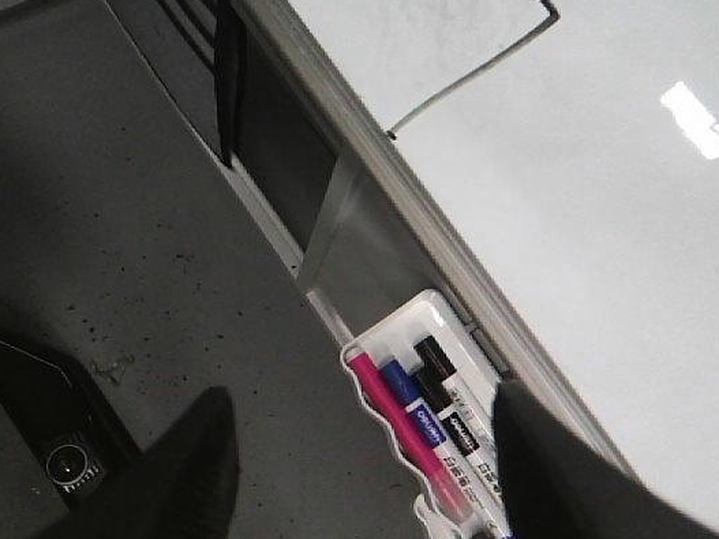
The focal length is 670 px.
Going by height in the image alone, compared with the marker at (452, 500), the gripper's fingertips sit higher.
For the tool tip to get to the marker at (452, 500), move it 2.2in right, 9.3in down and 10.0in forward.
